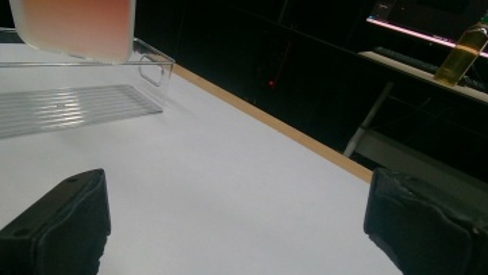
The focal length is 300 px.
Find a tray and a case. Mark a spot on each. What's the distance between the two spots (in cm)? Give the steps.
Tray: pixel (41, 107), depth ≈ 33.3 cm
Case: pixel (77, 23), depth ≈ 18.6 cm
Difference across the image ≈ 11.2 cm
Depth difference = 33.3 - 18.6 = 14.7 cm
Straight-line distance = √(difference across the image² + depth difference²) = √(11.2² + 14.7²) = 18.5 cm
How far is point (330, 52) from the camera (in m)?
1.024
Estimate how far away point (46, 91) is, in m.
0.356
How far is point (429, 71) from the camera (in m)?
1.191
